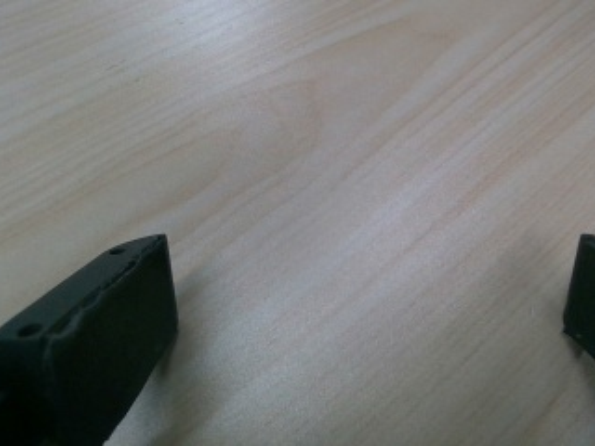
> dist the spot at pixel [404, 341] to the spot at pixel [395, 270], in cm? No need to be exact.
About 2 centimetres apart.
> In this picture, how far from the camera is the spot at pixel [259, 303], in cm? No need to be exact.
Around 10 centimetres.
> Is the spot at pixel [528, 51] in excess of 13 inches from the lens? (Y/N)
N
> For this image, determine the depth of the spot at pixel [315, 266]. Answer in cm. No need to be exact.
Maybe 11 centimetres.
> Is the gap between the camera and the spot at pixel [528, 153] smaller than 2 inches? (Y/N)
N
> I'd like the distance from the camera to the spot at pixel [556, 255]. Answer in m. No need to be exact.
0.10 metres, roughly.
